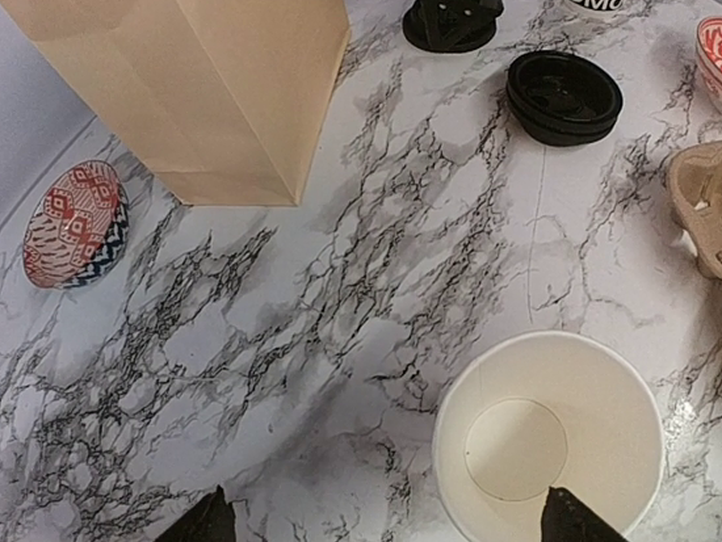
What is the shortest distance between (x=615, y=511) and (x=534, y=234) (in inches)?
7.51

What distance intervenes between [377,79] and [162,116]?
0.199 metres

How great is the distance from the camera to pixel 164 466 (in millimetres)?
273

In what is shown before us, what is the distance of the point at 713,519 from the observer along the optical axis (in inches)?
7.24

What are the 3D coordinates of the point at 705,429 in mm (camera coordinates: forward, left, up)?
(208, -217, -99)

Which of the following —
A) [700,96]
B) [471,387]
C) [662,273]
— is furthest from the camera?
[700,96]

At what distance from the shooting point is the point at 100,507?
0.885 feet

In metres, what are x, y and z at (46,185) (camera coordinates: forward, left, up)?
(0.427, 0.370, 0.103)

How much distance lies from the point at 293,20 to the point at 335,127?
0.334 ft

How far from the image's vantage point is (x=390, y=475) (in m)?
0.244

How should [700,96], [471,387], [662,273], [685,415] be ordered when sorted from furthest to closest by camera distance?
[700,96]
[662,273]
[685,415]
[471,387]

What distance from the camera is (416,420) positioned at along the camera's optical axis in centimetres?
25.4

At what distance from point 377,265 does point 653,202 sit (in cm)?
20.9

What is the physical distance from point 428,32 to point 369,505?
36.3 centimetres

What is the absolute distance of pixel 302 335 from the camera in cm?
29.0

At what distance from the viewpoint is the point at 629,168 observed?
11.30 inches

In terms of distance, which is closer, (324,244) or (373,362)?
(373,362)

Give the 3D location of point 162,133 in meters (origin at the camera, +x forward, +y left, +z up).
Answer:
(0.258, 0.129, 0.089)

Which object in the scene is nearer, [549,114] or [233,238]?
[549,114]

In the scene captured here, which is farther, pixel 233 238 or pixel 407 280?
pixel 233 238

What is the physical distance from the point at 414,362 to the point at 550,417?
0.298 feet

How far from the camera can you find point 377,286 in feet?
0.959

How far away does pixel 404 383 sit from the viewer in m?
0.264
